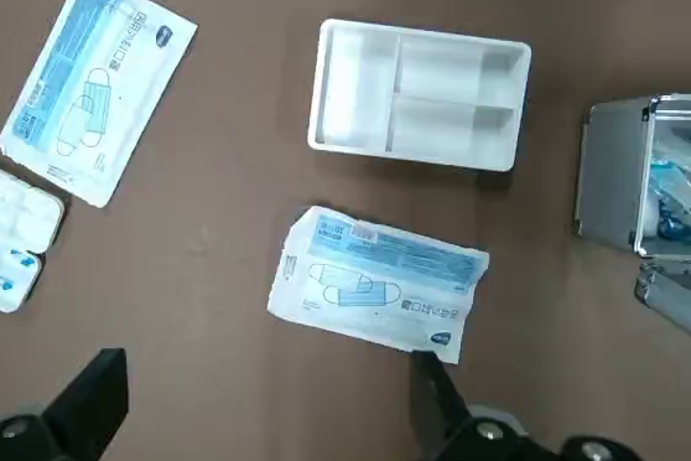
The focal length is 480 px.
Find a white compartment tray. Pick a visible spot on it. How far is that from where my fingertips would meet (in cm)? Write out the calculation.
Where the fingertips would meet: at (271, 357), depth: about 15.6 cm
White compartment tray: at (403, 94), depth: about 55.8 cm
Ahead = object depth - fingertip depth = 55.8 - 15.6 = 40.2 cm
Right of the fingertips: about 13.2 cm
Down from the fingertips: about -17.5 cm
Distance = sqrt(ahead^2 + right^2 + down^2) = sqrt(40.2^2 + 13.2^2 + (-17.5)^2) = 45.8 cm
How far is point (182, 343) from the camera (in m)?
0.600
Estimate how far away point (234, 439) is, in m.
0.612
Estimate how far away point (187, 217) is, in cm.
58.5
